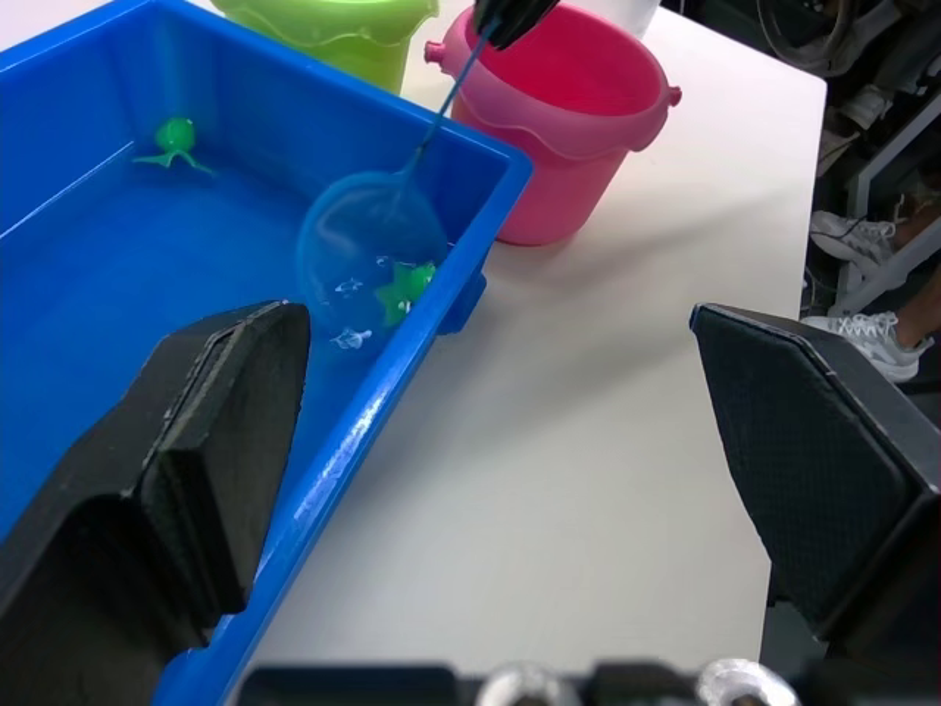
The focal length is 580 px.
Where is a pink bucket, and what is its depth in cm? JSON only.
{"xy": [580, 96], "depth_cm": 33.2}
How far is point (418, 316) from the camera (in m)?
0.20
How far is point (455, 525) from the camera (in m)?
0.24
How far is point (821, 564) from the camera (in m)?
0.07
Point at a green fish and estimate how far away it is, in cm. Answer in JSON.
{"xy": [174, 138], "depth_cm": 29.0}
